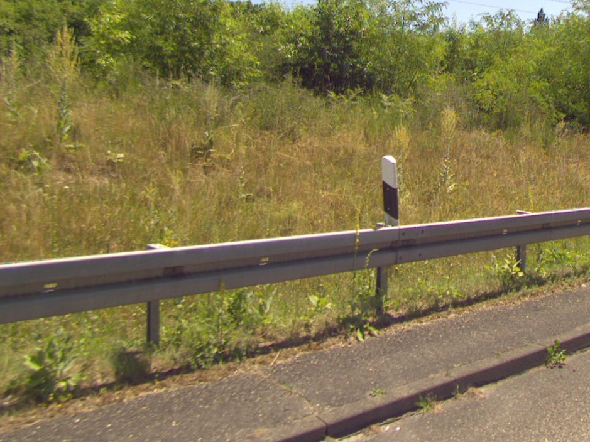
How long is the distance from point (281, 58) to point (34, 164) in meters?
9.21

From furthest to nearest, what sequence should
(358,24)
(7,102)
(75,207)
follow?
(358,24) → (7,102) → (75,207)

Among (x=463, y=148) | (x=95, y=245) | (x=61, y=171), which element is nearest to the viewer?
(x=95, y=245)

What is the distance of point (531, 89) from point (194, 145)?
12010 millimetres

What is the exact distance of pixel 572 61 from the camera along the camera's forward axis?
60.7 feet

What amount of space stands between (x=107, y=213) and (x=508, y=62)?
572 inches

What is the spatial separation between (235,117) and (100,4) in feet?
27.3

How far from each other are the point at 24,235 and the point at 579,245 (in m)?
6.29

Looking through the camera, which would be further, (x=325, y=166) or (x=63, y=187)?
(x=325, y=166)

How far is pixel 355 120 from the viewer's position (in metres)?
12.9

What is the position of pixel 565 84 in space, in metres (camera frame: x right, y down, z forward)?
(9.78, -4.73, 21.19)

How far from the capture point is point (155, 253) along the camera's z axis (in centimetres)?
695

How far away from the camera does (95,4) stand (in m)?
17.2

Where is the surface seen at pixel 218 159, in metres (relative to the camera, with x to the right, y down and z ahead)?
(-1.12, -0.90, 9.70)

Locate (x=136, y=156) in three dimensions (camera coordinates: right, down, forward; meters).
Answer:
(-2.11, -0.86, 8.85)

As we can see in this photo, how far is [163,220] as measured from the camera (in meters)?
7.67

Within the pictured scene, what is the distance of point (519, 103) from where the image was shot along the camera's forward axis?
52.7ft

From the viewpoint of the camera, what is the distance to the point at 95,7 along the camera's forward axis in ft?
56.4

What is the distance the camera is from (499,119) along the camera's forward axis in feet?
53.8

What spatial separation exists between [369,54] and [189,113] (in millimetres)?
11998

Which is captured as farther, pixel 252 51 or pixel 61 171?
pixel 252 51

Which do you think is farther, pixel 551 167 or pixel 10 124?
pixel 551 167

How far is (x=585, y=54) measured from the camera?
20.4 m
